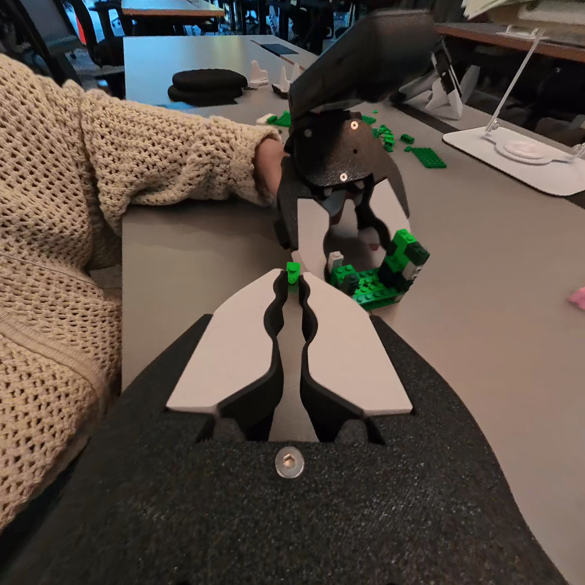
depth at pixel 386,192 (centimeters):
21
depth to pixel 512,267 (centimeters):
26
range to pixel 206,158 (centimeters):
26
line length pixel 206,158 to pixel 512,267 (centimeters):
34
direct distance pixel 386,192–pixel 157,189 (centimeters):
26
